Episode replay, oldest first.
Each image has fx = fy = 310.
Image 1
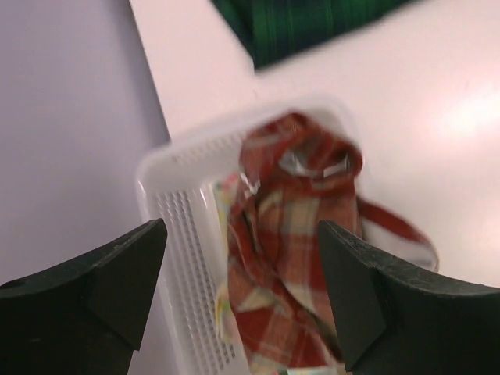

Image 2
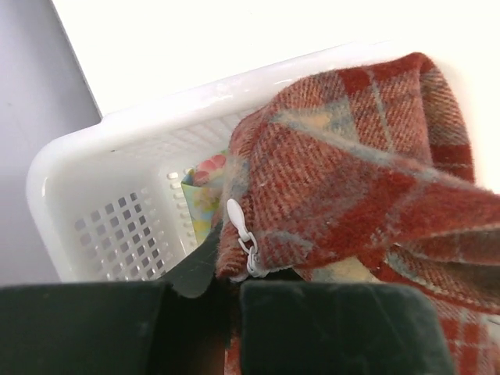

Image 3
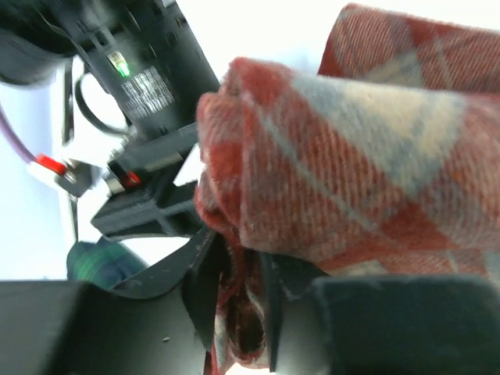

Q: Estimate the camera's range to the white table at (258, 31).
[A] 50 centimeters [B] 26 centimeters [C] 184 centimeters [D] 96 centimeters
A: B
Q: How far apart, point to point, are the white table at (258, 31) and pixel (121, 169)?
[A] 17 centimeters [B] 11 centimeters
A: A
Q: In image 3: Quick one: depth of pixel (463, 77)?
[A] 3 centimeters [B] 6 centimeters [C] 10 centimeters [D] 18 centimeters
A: D
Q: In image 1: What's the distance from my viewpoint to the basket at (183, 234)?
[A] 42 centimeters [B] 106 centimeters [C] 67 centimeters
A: A
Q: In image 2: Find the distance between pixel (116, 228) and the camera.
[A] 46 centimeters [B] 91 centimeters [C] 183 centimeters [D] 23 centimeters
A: D
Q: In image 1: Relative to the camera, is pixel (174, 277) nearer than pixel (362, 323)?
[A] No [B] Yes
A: A
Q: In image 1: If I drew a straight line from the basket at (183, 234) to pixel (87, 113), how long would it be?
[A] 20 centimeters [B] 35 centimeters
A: A
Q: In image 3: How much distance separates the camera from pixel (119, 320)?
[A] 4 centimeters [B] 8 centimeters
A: A
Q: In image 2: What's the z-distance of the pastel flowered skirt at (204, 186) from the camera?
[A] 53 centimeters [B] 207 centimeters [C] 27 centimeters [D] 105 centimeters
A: C
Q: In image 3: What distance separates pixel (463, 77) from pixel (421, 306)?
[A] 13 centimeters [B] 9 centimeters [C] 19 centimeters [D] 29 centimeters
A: C
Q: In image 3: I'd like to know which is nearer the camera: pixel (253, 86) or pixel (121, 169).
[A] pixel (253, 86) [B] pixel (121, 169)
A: A
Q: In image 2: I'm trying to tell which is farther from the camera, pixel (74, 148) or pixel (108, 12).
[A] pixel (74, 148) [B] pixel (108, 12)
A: B
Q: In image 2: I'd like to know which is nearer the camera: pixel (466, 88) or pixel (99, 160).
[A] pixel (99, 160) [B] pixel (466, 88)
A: A
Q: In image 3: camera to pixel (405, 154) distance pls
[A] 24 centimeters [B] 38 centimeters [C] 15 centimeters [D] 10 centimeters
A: D
